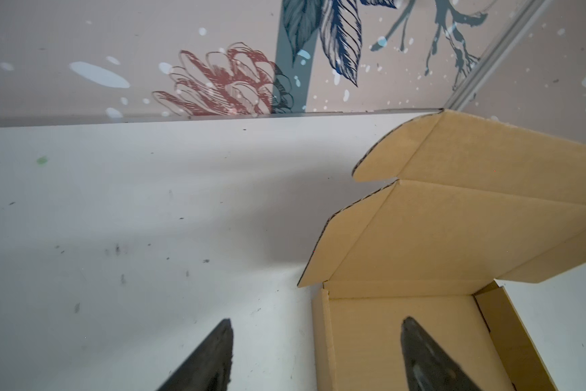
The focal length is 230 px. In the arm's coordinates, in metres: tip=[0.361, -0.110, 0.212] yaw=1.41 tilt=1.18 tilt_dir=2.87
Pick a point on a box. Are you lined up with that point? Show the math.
Box: pixel (431, 245)
Spot straight below the gripper: (264, 374)
Offset right in the picture ≈ 0.142 m
Offset up in the picture ≈ 0.091 m
Picture right, in the arm's axes = (cos(yaw), sin(yaw)) = (cos(1.41), sin(1.41)) = (0.160, 0.987)
Picture up, in the arm's axes = (-sin(yaw), cos(yaw)) = (-0.987, 0.160)
Move = offset right * picture right + offset up * picture up = 0.142 * (0.160, 0.987) + 0.091 * (-0.987, 0.160) = (-0.067, 0.155) m
New position = tip + move = (0.361, -0.110) + (-0.067, 0.155) = (0.294, 0.045) m
Length of the move = sqrt((-0.067)^2 + 0.155^2) = 0.169 m
Lined up (within 0.02 m)? 0.169 >= 0.02, so no
